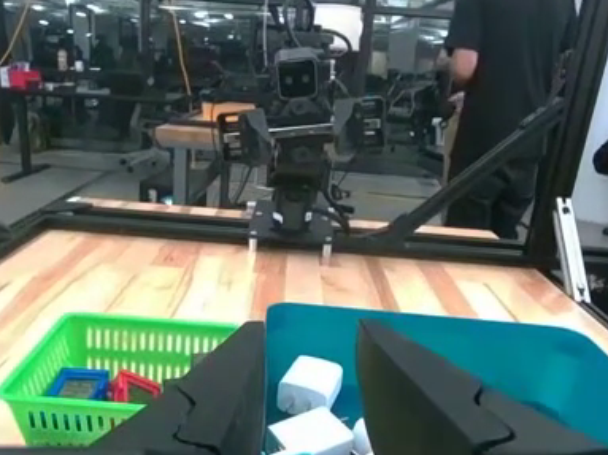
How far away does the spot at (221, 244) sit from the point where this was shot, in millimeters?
about 754 mm
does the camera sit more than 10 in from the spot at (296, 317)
yes
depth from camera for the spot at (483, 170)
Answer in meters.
about 0.734 m
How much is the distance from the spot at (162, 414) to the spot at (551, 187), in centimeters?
about 78.1 cm
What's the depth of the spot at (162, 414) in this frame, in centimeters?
about 6.3 cm
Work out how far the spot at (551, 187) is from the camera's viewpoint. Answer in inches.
about 29.5 in
